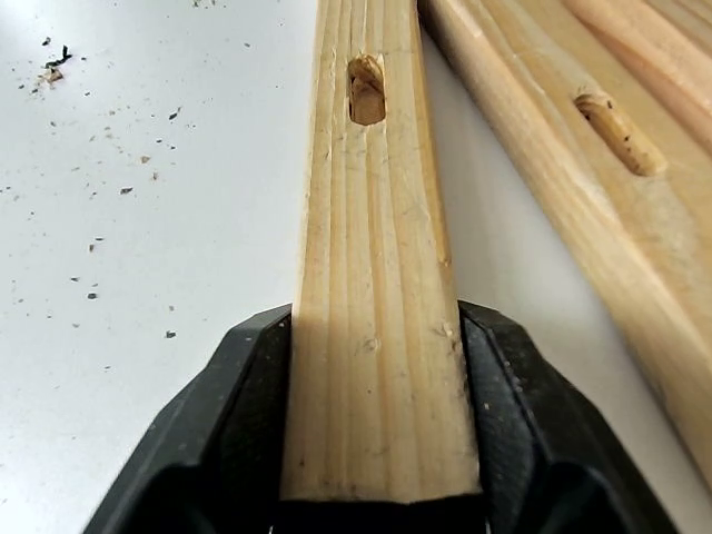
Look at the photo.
Which is further off, the spot at pixel (145, 187) or the outer leg located at (373, 224)? Use a full sentence.
Depth comparison of the spot at pixel (145, 187) and the outer leg located at (373, 224): the farther is the spot at pixel (145, 187).

Which is further off, the spot at pixel (358, 453) or the spot at pixel (394, 196)? Use a full sentence.
Depth comparison of the spot at pixel (358, 453) and the spot at pixel (394, 196): the farther is the spot at pixel (394, 196).

Which is further off, the spot at pixel (72, 254) or the spot at pixel (165, 126)? Use a full sentence.
Depth comparison of the spot at pixel (72, 254) and the spot at pixel (165, 126): the farther is the spot at pixel (165, 126).

Range to the spot at pixel (406, 346)? Use a full sentence.
From where the picture was taken, the spot at pixel (406, 346) is about 2.9 inches away.

If I'm looking through this camera, how far away is the spot at pixel (332, 445)? Use a full sentence.
The camera is separated from the spot at pixel (332, 445) by 2.6 inches.

How much distance lies between the spot at pixel (406, 346) and the outer leg located at (373, 224), point to point? Use a full sentence.
A string stretched from the spot at pixel (406, 346) to the outer leg located at (373, 224) would measure 1.3 inches.

